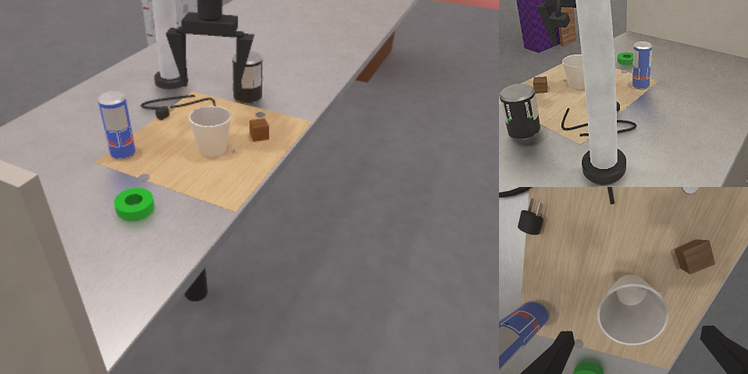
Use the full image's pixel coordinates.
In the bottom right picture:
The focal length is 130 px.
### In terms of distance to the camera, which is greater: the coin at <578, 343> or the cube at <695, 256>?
the coin

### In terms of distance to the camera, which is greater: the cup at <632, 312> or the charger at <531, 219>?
the cup

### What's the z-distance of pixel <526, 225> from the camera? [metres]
about 0.177 metres

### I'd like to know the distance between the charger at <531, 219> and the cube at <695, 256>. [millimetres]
about 227 millimetres

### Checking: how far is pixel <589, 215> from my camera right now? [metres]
about 0.196 metres

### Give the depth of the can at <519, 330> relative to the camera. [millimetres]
about 186 millimetres

